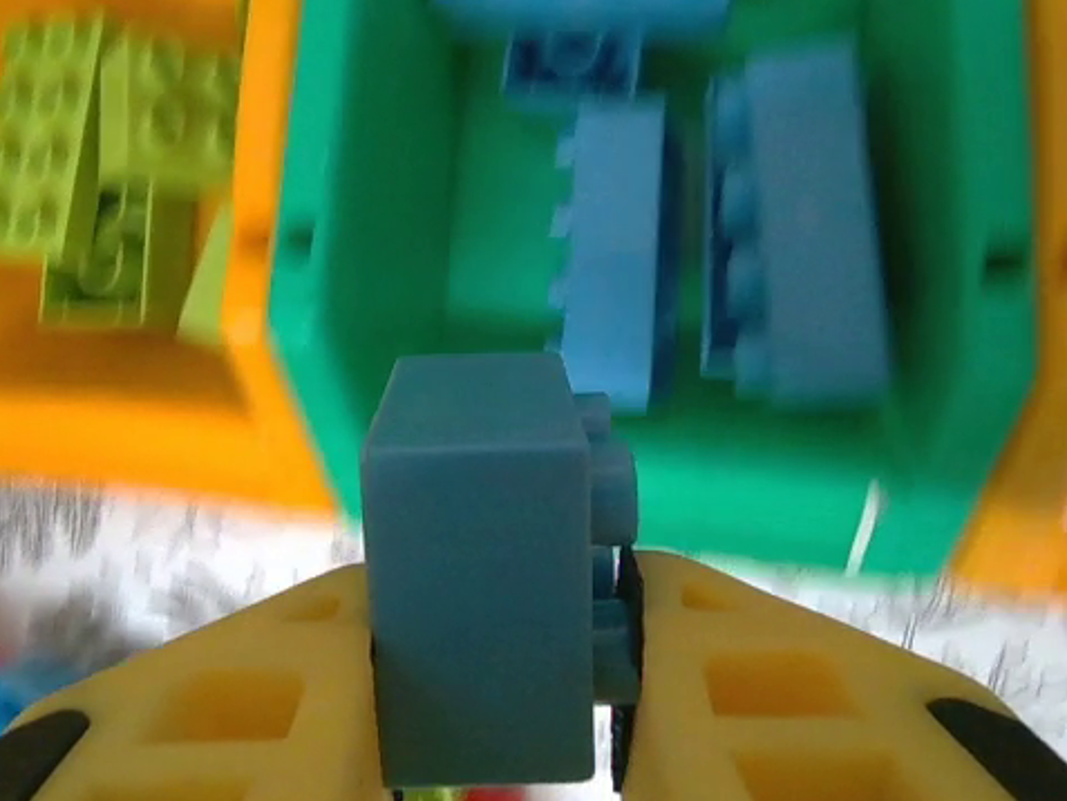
A curtain is lowered over the photo from its top edge. Which of the small blue brick at (497, 479) or the blue lego at (795, 312) gets covered first?
Answer:
The blue lego.
Which way does the green brick at (34, 200) slide in the picture if it's pulled toward the small blue brick at (497, 479), left or right?
Answer:
Right.
To make the blue lego at (795, 312) bump the green brick at (34, 200) by a sideways shove, should the shove go leftward or rightward, as the camera sees it?
Answer:
Leftward.
Would the green brick at (34, 200) need a longer hook than the small blue brick at (497, 479) to pull it in to the camera?
Answer:
Yes.
If pixel size alone were used to judge real size, would that method overestimate or underestimate the blue lego at (795, 312) relative to the small blue brick at (497, 479)?
Answer:
Underestimate.
Moving a pointer leftward across the image, is the blue lego at (795, 312) reached after the small blue brick at (497, 479)?
Answer:
No.
